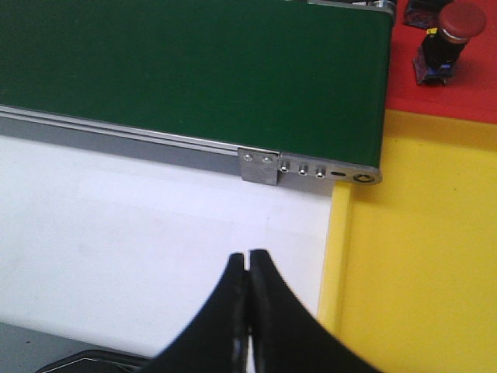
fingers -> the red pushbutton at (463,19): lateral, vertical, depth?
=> 17.6 cm right, then 8.2 cm up, then 23.8 cm forward.
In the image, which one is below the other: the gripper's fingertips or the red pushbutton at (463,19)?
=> The gripper's fingertips.
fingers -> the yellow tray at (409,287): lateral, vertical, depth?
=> 13.2 cm right, then 12.4 cm down, then 16.4 cm forward.
